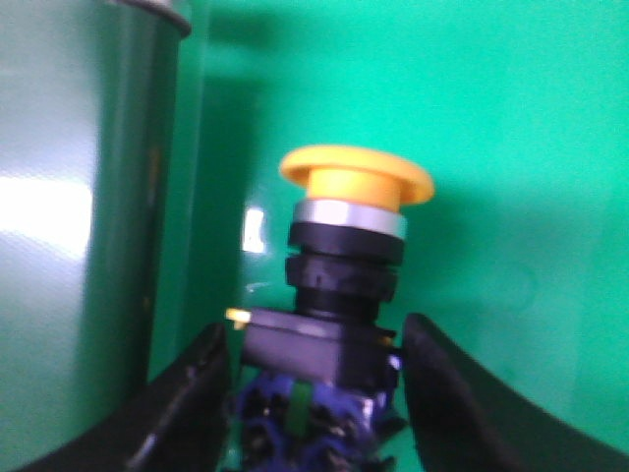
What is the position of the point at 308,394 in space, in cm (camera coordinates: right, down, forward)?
(-0.1, 3.4, 9.6)

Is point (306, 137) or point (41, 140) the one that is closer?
point (41, 140)

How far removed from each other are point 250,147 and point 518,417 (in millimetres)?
115

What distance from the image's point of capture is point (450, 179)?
162 mm

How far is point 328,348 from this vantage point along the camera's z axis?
0.096m

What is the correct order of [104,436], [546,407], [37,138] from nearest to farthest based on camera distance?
[104,436]
[37,138]
[546,407]

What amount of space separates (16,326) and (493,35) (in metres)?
0.159

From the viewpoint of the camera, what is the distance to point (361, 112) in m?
0.162

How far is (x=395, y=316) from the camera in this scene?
160 millimetres

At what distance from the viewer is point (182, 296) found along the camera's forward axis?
0.524 feet

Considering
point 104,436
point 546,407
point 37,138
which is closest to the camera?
point 104,436

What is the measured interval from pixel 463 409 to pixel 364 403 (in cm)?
2.3

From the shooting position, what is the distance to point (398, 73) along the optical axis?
162 mm

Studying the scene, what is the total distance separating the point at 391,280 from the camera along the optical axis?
0.106 m

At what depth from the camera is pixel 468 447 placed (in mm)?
75

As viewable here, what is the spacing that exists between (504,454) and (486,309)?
0.337 feet

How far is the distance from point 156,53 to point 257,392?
0.072 meters

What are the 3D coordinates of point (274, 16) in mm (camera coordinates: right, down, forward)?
(-12, -69, 162)

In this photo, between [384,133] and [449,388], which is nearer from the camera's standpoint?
[449,388]

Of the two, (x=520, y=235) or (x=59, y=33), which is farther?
(x=520, y=235)

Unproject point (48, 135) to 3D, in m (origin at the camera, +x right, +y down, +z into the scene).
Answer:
(-0.050, -0.017, 0.093)

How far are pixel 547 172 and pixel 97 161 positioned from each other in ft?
0.452

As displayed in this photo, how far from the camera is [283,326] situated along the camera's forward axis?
0.325 feet
